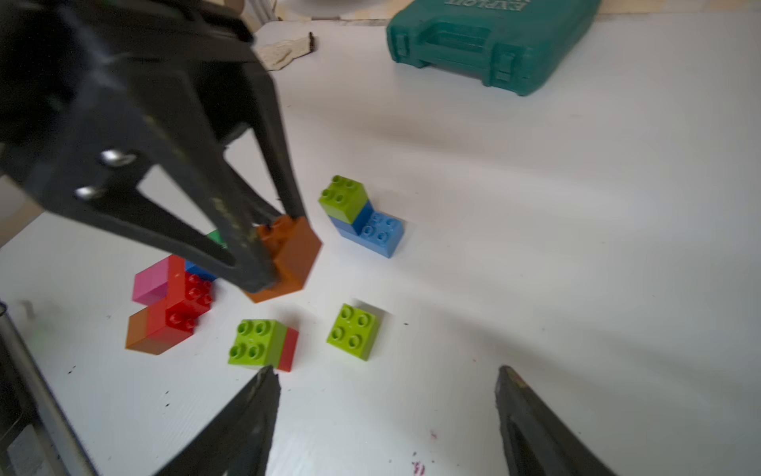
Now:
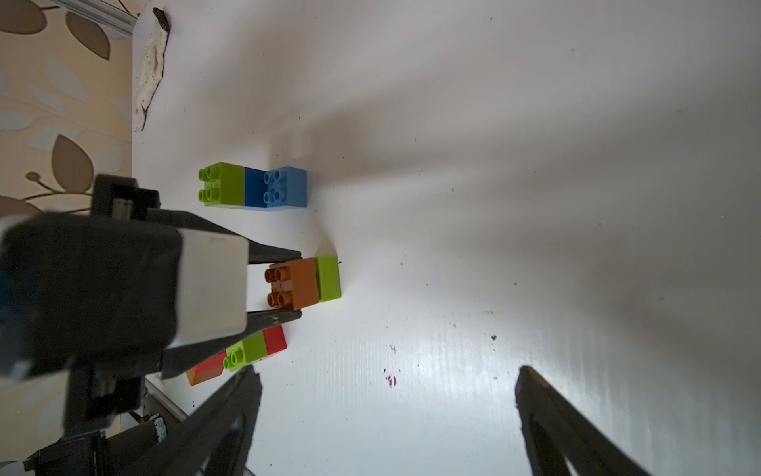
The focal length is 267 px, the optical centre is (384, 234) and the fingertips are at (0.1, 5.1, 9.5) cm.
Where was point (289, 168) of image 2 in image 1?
[401, 223]
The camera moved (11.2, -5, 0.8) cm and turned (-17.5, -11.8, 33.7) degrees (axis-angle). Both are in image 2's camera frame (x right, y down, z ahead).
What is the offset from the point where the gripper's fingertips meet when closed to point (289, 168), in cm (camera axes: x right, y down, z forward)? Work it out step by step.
Match in image 1: (401, 223)
Lens distortion: small
Without the rotation = (401, 223) rotated by (17.5, 11.8, -33.7) degrees = (423, 115)
Parallax in x = 423 - 289 = 134 px
Pixels from centre = 423 - 384 = 39 px
Depth = (focal length * move right - pixels from centre * move ahead) / parallax = (267 * 11.2 - 39 * 0.8) / 134 = (2990.4 - 31.2) / 134 = 2959.2 / 134 = 22.1 cm
Right of the camera ≈ -7.9 cm
Down from the camera ≈ -5.1 cm
Offset = (right, down, depth) - fingertips = (-7.9, -5.1, 22.1) - (0.1, 5.1, 9.5) = (-8.0, -10.2, 12.6) cm
If I closed now, would that point be between the fingertips? no
